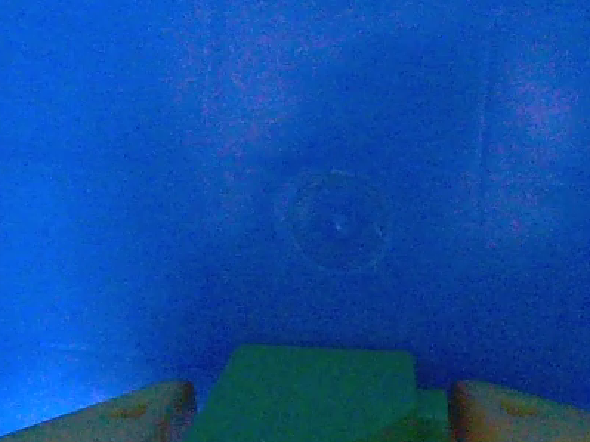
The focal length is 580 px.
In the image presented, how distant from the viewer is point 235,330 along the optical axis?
9.6 cm

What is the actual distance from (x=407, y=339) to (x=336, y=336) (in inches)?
0.44

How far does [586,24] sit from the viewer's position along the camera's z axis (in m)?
0.078

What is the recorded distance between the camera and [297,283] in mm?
93

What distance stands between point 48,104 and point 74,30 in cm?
1.3

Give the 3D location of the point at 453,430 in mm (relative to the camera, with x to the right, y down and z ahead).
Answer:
(25, 33, 92)

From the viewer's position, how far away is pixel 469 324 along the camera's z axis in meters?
0.090

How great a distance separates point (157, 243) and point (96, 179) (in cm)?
1.4

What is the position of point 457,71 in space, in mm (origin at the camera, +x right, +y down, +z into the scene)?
(24, -22, 82)

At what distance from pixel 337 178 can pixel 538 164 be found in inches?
1.17

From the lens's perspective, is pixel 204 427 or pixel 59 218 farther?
pixel 59 218

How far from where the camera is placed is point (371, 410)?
0.075 metres

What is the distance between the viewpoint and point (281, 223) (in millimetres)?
91

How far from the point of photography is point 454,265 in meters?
0.088

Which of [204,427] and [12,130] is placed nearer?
[204,427]

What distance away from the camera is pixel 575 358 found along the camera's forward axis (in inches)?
3.47

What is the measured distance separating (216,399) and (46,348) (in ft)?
0.133

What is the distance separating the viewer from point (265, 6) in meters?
0.085

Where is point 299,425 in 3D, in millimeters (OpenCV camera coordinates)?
(1, 25, 72)
